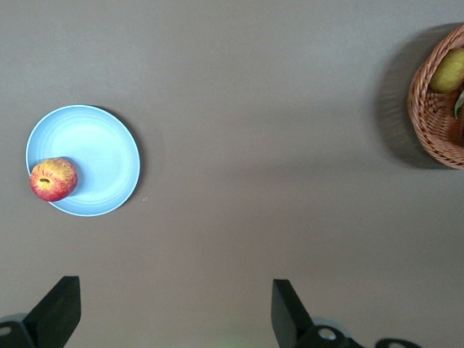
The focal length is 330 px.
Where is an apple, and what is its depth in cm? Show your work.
Position in the image: (54, 178)
Endpoints: (30, 179), (76, 179)
Apparent span = 76 - 30 = 46 px
Actual span ≈ 7.3 cm
Distance = focal length * actual span / apparent span = 330 * 7.3 / 46 = 52.4 cm
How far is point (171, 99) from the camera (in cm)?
56.8
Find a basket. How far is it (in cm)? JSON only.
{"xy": [439, 130], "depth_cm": 56.9}
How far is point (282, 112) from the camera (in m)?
0.575
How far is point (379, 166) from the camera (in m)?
0.602
